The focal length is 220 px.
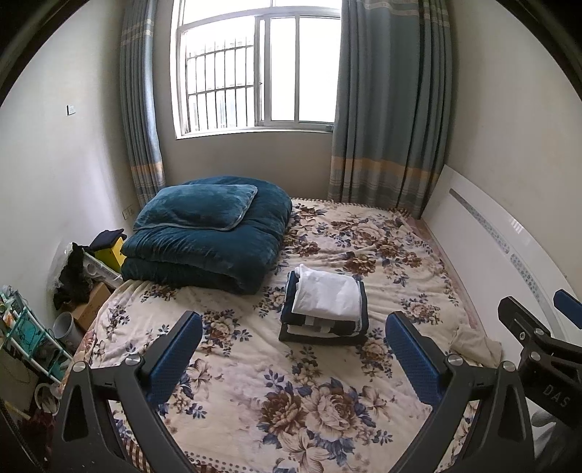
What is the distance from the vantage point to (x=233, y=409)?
545mm

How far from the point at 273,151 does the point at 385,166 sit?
932mm

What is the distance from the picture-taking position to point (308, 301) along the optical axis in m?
0.718

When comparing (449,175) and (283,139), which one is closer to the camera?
(449,175)

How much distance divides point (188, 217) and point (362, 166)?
52.17 inches

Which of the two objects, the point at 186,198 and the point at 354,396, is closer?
the point at 354,396

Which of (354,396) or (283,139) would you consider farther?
(283,139)

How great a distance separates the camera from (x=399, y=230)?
1381 mm

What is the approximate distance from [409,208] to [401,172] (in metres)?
0.333

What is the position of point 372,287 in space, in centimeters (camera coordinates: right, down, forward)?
(36.1, 18.5, 98.3)

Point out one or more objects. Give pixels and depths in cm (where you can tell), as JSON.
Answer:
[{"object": "crumpled beige cloth", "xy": [477, 345]}, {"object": "floral bedspread", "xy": [254, 381], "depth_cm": 63.1}, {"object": "white garment", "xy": [327, 295], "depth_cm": 74.7}, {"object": "pillow", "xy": [199, 207], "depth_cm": 106.0}, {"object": "rack", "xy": [32, 327]}]

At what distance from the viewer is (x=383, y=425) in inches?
20.08

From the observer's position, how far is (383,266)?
1.101 meters

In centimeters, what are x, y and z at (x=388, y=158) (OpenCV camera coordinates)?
(75.2, -71.3, 157.0)

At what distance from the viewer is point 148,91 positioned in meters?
1.299

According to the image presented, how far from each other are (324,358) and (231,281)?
502mm

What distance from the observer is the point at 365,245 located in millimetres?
1237

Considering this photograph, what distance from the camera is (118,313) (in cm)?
80.4
